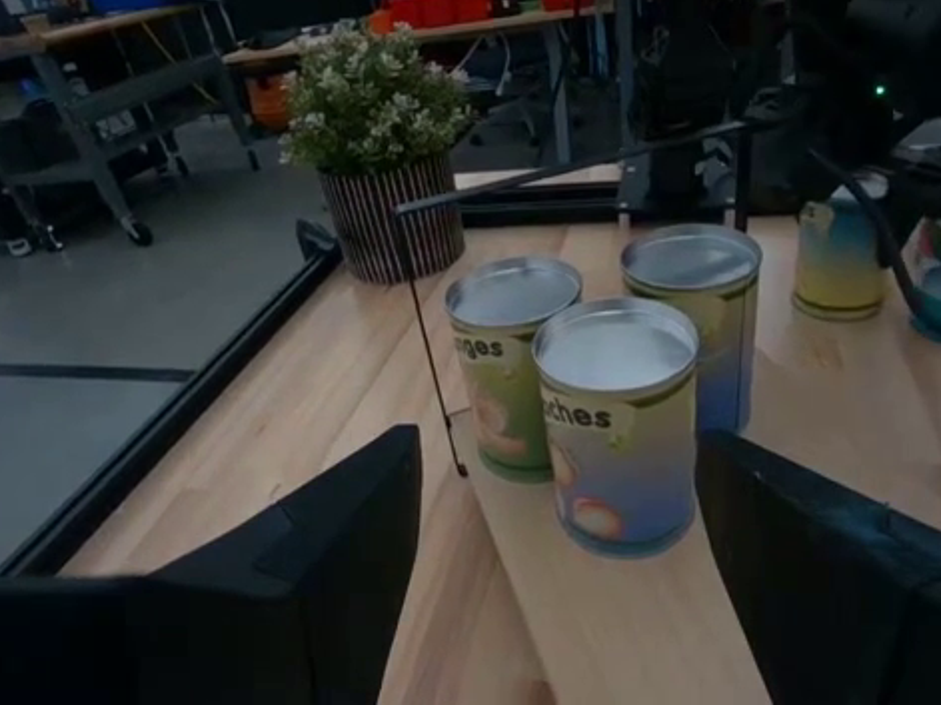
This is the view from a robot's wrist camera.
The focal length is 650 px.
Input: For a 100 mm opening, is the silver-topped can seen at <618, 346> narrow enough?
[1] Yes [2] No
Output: [1]
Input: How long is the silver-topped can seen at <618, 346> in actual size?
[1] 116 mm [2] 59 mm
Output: [1]
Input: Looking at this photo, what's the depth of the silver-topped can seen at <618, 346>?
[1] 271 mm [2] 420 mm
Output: [1]
